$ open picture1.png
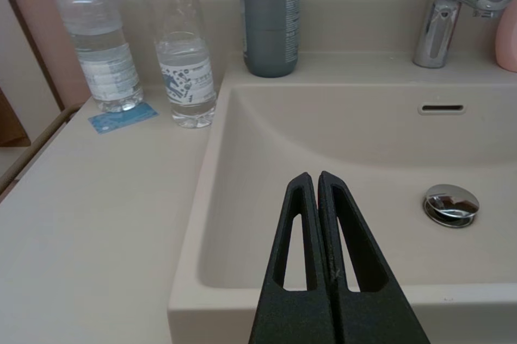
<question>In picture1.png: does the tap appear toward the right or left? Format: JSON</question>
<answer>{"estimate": "right"}</answer>
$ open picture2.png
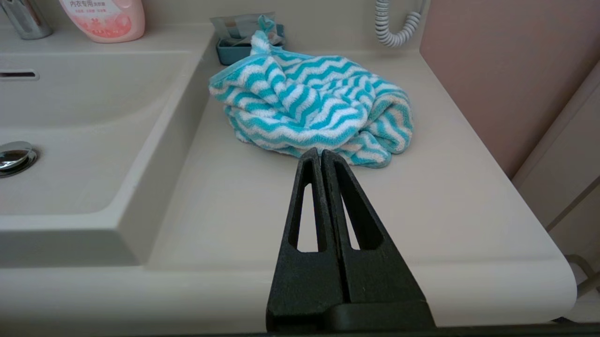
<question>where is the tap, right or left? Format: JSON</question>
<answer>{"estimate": "left"}</answer>
